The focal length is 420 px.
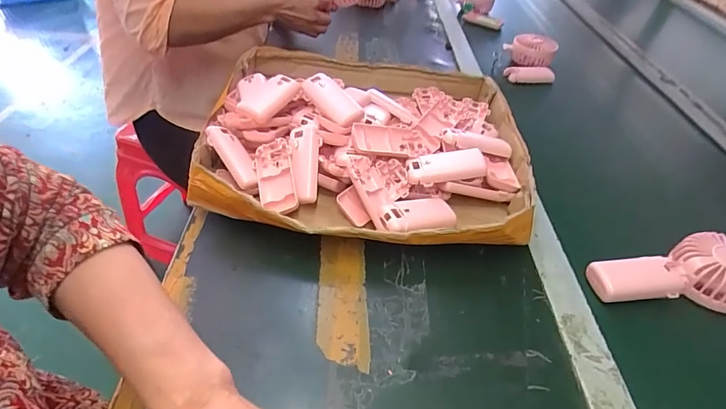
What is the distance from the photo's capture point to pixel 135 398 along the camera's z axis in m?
0.34

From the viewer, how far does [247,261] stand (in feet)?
1.52

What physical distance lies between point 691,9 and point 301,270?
1664mm

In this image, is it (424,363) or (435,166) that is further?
(435,166)

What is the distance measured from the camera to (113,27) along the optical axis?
790 millimetres

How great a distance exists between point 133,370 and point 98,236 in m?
0.10

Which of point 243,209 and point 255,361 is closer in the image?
point 255,361

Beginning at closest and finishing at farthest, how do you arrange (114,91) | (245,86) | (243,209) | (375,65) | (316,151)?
(243,209) < (316,151) < (245,86) < (375,65) < (114,91)

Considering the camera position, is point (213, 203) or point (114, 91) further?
point (114, 91)

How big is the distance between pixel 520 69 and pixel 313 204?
609 mm

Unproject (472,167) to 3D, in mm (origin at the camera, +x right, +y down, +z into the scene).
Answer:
(130, -44, 513)

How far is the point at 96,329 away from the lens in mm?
276

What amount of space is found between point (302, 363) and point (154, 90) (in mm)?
696

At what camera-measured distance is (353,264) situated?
18.24 inches

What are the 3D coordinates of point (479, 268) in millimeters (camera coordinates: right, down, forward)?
(130, 71, 479)

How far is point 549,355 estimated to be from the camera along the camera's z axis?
1.338ft

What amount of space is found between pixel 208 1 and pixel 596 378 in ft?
2.45

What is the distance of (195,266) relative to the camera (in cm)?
44.0

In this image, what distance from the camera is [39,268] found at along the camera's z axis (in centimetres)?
28.4

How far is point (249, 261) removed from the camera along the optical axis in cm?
46.3

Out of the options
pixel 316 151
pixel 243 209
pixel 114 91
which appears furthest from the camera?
pixel 114 91

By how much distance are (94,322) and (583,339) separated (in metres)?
0.42

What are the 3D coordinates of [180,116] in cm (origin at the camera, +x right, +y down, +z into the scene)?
(-37.9, -18.3, 86.5)
